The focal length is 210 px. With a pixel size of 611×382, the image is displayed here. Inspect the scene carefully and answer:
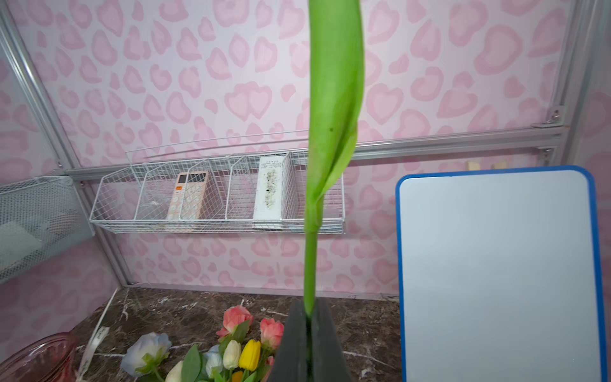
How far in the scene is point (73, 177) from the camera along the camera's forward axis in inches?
24.72

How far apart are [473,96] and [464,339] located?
0.41 meters

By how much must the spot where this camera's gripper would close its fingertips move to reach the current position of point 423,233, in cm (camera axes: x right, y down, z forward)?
(17.9, 0.8, 22.2)

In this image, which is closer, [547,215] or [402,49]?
[547,215]

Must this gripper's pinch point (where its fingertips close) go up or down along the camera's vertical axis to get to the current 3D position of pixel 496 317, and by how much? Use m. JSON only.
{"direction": "down", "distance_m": 0.106}

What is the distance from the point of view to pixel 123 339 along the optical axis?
0.56 meters

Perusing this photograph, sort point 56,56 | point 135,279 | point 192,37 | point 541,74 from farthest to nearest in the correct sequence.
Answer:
point 135,279 > point 56,56 > point 192,37 > point 541,74

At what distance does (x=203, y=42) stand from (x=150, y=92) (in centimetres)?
19.3

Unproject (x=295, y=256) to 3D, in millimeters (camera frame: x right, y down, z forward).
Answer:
(-22, 176, 624)

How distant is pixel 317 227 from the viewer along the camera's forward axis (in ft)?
0.26

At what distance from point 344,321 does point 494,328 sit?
310 millimetres

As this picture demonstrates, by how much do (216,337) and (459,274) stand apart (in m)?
0.54

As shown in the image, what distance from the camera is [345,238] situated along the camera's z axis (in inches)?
22.65

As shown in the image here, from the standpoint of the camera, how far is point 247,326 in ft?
1.65

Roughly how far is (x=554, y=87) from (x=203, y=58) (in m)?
0.72

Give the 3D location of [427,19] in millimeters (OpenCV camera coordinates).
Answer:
(236, -303, 403)

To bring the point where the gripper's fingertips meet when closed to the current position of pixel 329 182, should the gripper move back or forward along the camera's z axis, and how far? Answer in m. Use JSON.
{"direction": "back", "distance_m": 0.020}

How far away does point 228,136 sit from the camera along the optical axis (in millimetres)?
547

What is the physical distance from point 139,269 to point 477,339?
0.95m

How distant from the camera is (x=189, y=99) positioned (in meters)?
0.53

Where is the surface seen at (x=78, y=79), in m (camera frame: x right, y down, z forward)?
(-0.598, -0.279, 0.568)

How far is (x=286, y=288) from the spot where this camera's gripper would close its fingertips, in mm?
615

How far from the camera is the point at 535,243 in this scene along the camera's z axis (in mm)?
278

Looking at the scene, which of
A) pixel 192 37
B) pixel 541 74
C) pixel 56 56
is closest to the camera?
pixel 541 74

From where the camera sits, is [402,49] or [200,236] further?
[200,236]

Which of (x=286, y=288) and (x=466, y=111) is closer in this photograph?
(x=466, y=111)

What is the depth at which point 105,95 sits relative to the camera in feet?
1.87
